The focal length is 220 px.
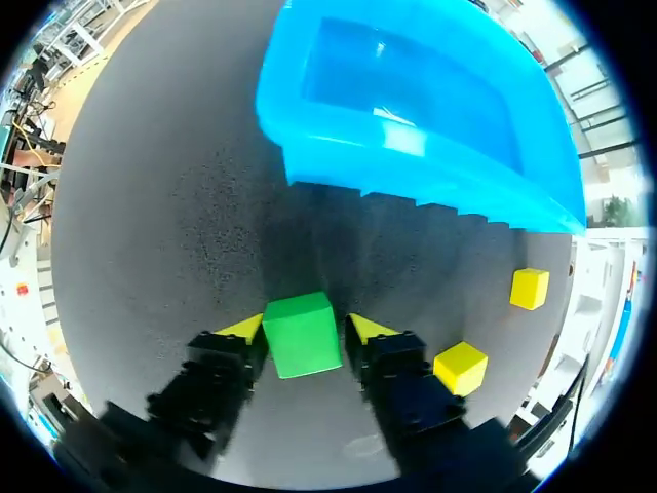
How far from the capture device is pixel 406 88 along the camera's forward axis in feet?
0.360

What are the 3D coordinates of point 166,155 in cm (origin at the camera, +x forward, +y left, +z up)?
(10.0, 8.9, 5.0)

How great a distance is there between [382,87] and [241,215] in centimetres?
11.6

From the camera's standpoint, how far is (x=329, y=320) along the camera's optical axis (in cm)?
8.3

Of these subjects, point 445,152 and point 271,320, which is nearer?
point 445,152

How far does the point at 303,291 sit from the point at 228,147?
0.281ft

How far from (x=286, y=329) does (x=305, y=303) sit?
0.016 metres

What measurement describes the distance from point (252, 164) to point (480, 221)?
0.475 feet

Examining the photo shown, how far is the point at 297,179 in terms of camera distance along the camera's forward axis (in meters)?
0.099

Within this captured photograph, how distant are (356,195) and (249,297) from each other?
0.075 m

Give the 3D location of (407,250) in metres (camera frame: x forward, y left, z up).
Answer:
(0.109, -0.049, -0.005)

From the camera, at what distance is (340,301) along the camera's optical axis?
0.355 feet

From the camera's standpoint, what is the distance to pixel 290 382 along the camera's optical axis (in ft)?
0.350

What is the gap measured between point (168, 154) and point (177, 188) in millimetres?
24

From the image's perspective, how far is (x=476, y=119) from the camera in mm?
113

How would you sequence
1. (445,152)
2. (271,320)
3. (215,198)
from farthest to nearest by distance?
(215,198) → (271,320) → (445,152)

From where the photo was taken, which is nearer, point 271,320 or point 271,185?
point 271,320

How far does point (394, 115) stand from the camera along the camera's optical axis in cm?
10.9

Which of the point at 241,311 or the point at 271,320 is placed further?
the point at 241,311

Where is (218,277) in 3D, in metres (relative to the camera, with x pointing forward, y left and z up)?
(0.103, 0.050, -0.020)

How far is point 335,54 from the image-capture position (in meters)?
0.106

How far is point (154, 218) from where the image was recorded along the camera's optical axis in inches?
3.94

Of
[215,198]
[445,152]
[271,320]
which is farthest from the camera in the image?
[215,198]
